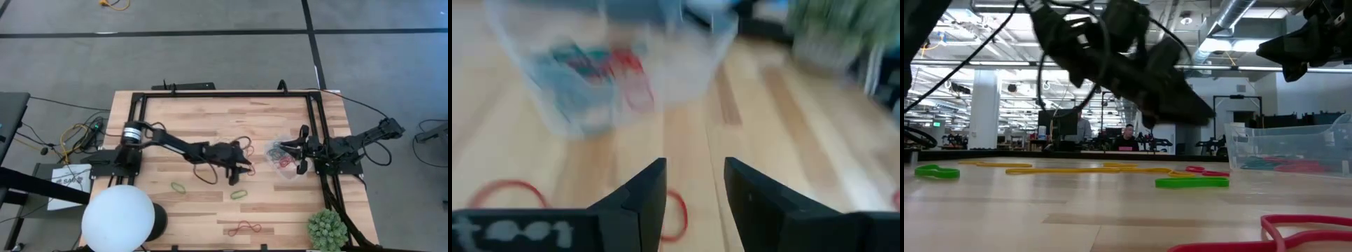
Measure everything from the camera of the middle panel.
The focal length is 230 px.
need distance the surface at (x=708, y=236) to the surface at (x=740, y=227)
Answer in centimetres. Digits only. 8.4
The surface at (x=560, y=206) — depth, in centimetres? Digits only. 15.7
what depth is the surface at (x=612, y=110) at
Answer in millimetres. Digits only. 225
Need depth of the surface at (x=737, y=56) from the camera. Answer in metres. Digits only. 0.344
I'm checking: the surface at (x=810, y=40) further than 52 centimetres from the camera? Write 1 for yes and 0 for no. 0
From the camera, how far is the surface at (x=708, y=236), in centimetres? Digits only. 16.2
